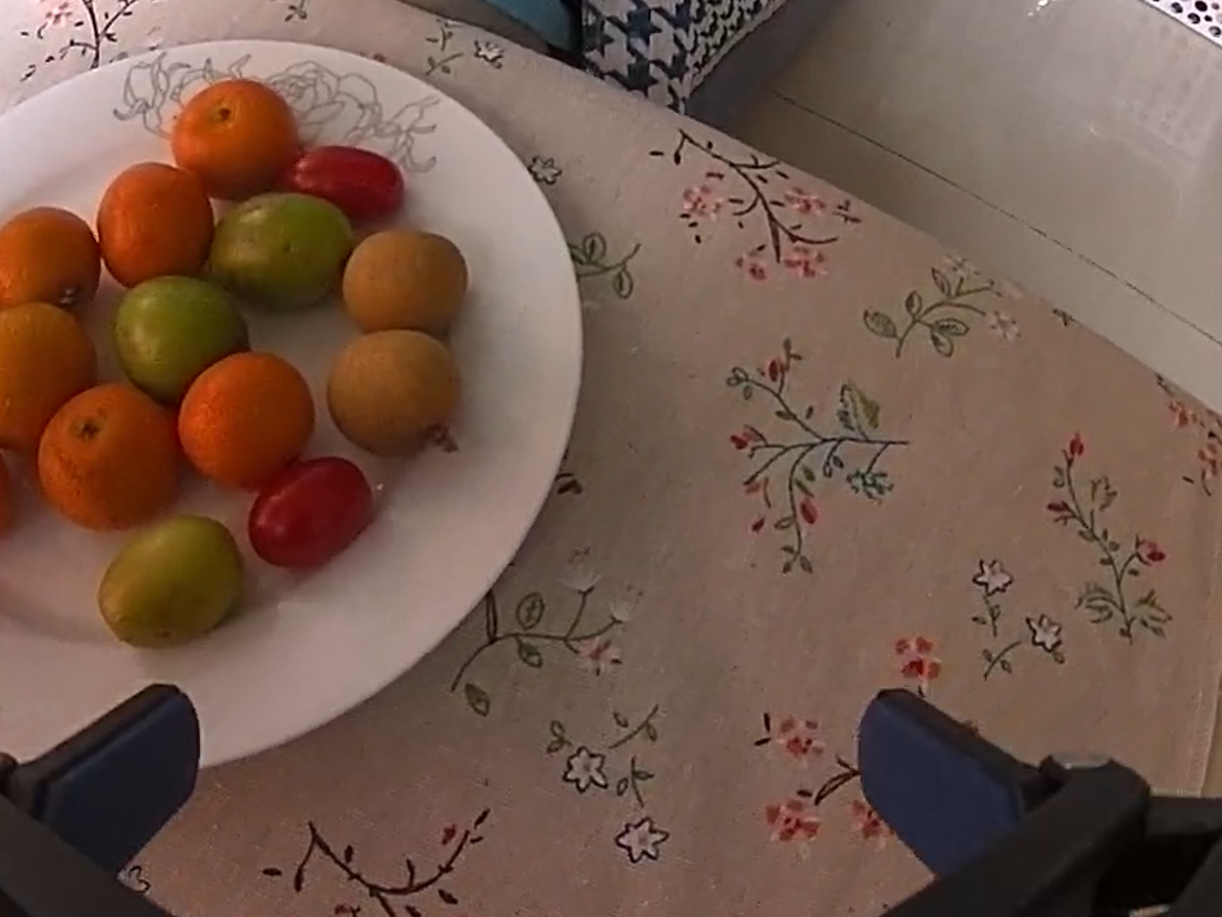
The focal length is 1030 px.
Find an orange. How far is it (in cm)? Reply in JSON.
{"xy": [246, 415], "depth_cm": 20.4}
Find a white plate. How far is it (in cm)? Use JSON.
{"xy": [0, 651], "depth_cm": 19.9}
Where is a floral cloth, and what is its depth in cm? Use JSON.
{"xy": [843, 470], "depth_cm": 23.4}
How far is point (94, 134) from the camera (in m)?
0.27
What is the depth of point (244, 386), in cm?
20.5
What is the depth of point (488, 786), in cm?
20.1
